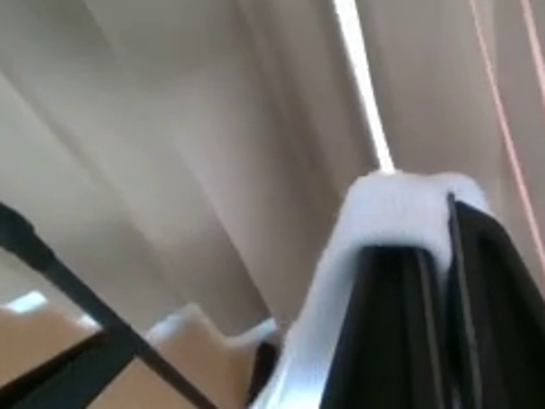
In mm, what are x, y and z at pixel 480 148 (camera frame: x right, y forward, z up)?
(225, 773, 61)

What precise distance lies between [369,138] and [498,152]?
0.504ft

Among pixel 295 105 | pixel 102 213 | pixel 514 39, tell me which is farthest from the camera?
pixel 102 213

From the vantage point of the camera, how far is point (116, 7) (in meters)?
0.676

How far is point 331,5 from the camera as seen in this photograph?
610mm

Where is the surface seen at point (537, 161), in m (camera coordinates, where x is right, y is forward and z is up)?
(0.280, 0.749, 0.046)

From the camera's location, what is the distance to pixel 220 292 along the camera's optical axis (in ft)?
4.162

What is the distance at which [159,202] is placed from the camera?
1.016 meters

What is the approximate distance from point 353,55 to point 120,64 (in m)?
0.225

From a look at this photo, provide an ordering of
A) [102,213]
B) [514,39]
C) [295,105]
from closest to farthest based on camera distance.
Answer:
[514,39], [295,105], [102,213]

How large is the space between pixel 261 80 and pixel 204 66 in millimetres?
59

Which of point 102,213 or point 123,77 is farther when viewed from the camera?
point 102,213

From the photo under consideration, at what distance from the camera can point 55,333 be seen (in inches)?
63.62

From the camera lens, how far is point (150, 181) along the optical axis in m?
0.965

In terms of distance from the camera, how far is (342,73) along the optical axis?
0.676m

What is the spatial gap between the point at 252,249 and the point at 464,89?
428mm

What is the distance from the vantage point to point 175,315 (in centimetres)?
139.5

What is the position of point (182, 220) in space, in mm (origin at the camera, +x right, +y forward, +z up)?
(-122, 1056, -23)

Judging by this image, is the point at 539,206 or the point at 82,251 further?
the point at 82,251

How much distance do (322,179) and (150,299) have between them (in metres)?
0.576

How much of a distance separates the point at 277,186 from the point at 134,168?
0.577ft

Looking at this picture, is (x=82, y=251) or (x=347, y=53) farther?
(x=82, y=251)

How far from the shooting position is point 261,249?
103.1cm
